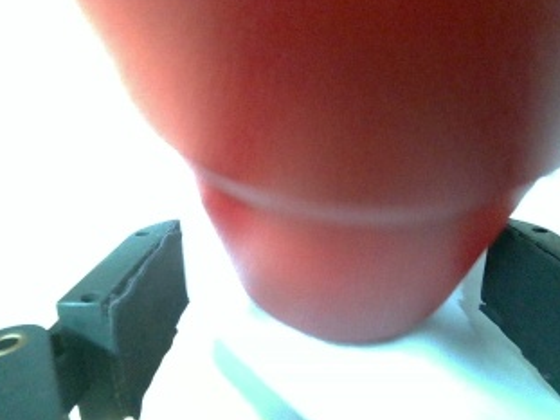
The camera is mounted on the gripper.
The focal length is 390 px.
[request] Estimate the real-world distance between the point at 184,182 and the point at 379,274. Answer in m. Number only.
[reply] 0.120
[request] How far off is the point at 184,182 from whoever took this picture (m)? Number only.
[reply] 0.171
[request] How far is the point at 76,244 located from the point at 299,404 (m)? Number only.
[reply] 0.107
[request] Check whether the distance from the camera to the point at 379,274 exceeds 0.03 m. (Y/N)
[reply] Y
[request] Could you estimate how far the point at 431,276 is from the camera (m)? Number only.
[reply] 0.076
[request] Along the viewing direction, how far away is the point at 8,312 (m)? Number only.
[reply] 0.141
